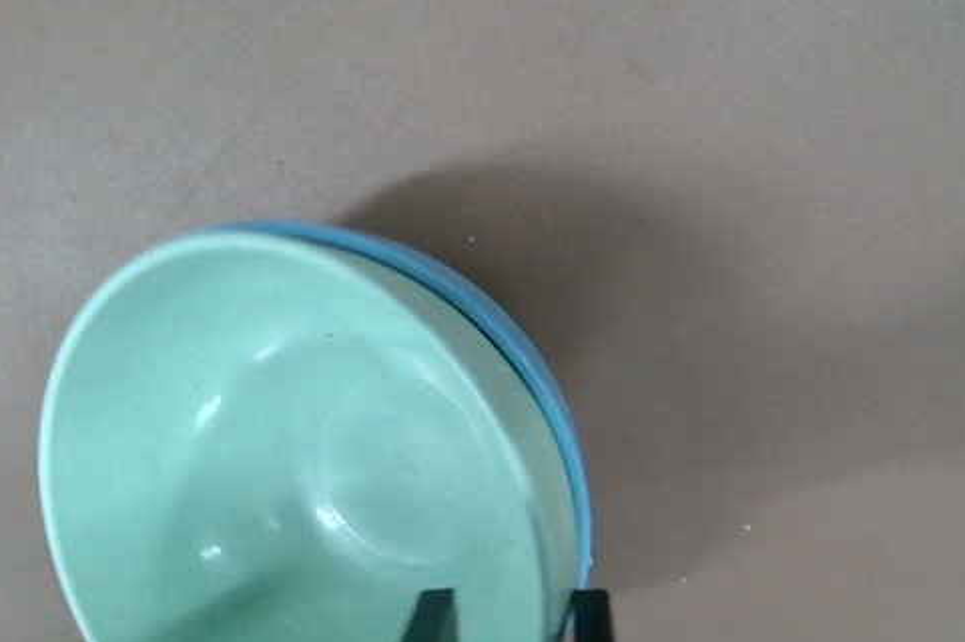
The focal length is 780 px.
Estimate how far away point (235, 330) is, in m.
0.188
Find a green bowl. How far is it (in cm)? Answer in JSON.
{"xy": [287, 446], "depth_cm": 21.3}
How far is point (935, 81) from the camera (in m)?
0.177
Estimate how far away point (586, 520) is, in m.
0.182
